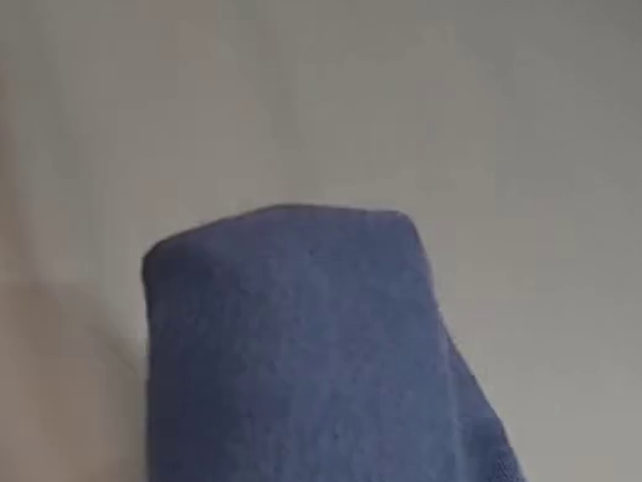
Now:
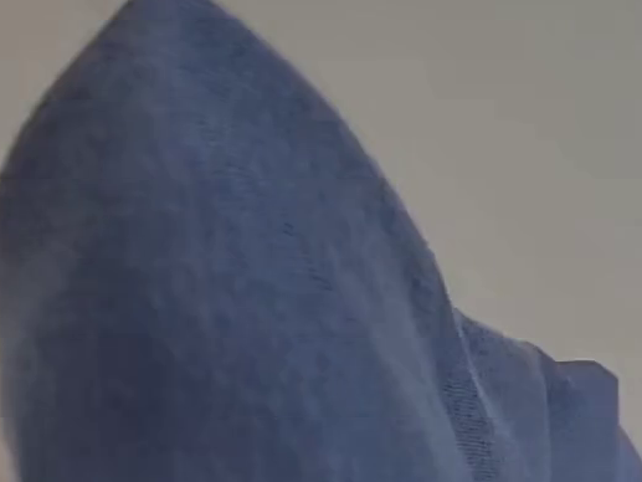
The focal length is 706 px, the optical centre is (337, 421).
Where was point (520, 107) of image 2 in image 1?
[568, 241]
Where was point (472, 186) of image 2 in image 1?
[512, 284]
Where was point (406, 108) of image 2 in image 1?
[476, 194]
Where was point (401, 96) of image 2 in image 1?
[475, 182]
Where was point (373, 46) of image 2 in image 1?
[463, 131]
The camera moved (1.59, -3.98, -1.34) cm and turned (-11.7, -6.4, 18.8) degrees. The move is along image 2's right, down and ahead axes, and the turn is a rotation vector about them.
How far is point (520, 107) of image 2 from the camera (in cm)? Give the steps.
Match in image 1: (568, 241)
Lens distortion: too large to triangulate
Depth ≈ 29.0 cm
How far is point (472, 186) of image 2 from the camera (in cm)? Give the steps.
Match in image 1: (512, 284)
Lens distortion: too large to triangulate
Depth ≈ 25.4 cm
